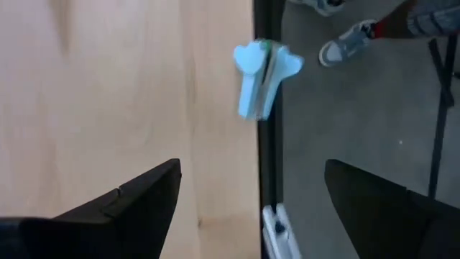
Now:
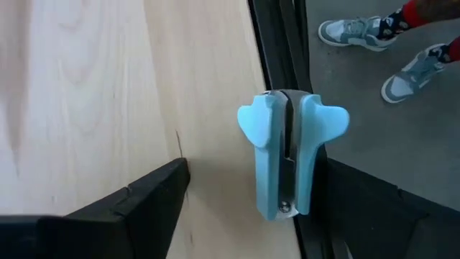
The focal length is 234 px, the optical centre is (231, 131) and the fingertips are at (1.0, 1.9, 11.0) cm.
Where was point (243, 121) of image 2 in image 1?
[239, 58]
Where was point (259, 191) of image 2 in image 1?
[242, 101]
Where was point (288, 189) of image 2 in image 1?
[259, 105]
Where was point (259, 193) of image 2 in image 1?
[242, 102]
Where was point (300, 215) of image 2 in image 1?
[262, 120]
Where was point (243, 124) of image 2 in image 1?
[239, 60]
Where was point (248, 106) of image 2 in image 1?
[244, 49]
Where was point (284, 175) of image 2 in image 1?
[259, 94]
